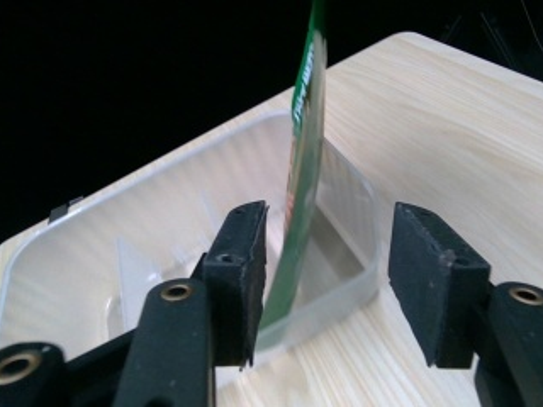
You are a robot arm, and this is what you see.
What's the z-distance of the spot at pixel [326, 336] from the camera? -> The z-distance from the camera to the spot at pixel [326, 336] is 255 mm.
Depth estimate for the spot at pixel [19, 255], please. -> From where the picture was taken, the spot at pixel [19, 255] is about 273 mm away.
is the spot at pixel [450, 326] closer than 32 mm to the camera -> Nope.
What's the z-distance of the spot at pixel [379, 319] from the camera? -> In this image, the depth of the spot at pixel [379, 319] is roughly 251 mm.
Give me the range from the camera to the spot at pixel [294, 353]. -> Relative to the camera, the spot at pixel [294, 353] sits at a depth of 255 mm.
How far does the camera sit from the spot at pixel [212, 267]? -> Measured from the camera, the spot at pixel [212, 267] is 72 mm away.
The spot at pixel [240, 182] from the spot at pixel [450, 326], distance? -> Taking depth into account, the spot at pixel [240, 182] and the spot at pixel [450, 326] are 260 mm apart.
